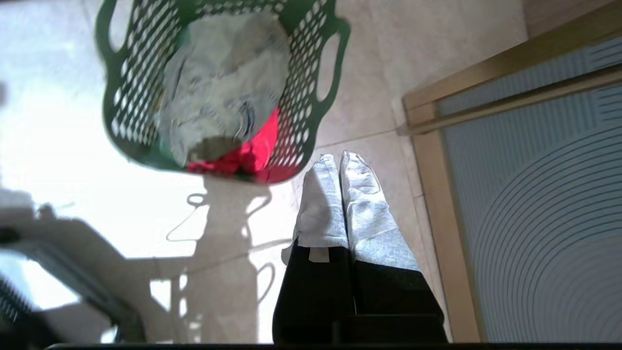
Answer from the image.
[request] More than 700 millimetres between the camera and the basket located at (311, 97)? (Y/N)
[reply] N
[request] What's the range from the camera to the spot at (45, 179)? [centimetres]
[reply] Approximately 61.3 centimetres
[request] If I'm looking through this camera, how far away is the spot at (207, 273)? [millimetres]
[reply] Approximately 693 millimetres
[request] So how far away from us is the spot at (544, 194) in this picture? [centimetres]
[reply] Approximately 59.3 centimetres
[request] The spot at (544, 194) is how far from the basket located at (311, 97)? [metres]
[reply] Approximately 0.476 metres
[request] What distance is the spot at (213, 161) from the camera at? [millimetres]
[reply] Approximately 610 millimetres
